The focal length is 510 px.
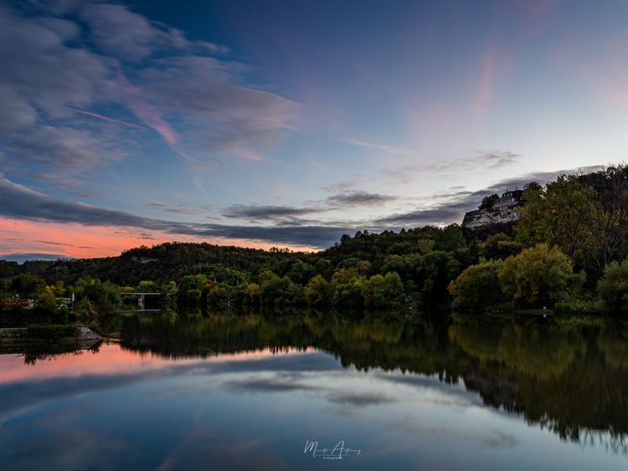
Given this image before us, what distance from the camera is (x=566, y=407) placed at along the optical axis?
43.1ft

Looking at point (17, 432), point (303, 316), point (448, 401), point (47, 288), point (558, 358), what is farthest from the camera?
point (303, 316)

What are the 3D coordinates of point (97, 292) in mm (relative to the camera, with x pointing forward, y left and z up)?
(57189, 23950, -6315)

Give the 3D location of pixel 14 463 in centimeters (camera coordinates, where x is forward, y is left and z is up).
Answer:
(975, 561, -427)

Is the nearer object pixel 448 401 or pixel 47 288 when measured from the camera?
pixel 448 401

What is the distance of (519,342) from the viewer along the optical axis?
1041 inches

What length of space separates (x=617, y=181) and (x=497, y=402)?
173ft

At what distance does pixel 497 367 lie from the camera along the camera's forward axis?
63.3 feet

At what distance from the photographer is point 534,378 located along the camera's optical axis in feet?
55.9

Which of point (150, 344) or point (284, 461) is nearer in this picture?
point (284, 461)

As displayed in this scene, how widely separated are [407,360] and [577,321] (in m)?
22.9

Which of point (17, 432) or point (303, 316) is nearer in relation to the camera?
point (17, 432)

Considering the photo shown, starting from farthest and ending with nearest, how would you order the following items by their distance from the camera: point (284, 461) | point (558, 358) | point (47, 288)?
point (47, 288)
point (558, 358)
point (284, 461)

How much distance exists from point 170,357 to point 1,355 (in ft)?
25.2

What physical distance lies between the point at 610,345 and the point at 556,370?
8247 millimetres

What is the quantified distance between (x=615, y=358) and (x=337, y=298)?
181 feet

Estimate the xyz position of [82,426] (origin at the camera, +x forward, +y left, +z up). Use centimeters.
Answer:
(1220, 546, -450)

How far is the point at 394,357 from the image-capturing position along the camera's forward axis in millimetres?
23142

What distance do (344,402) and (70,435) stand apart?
22.6 feet

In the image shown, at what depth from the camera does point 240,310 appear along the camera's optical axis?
251 ft

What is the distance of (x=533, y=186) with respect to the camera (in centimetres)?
6620

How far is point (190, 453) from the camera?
1008cm

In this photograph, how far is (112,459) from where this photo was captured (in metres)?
9.79
